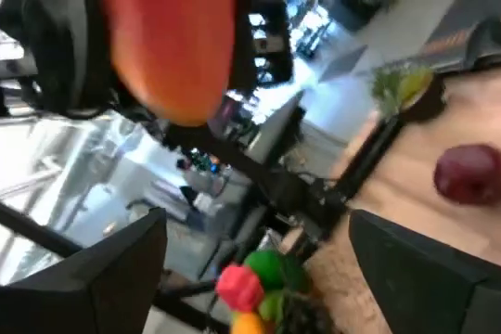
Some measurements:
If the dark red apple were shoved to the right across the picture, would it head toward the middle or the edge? the edge
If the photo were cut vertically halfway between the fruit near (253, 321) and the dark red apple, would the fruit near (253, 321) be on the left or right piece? left
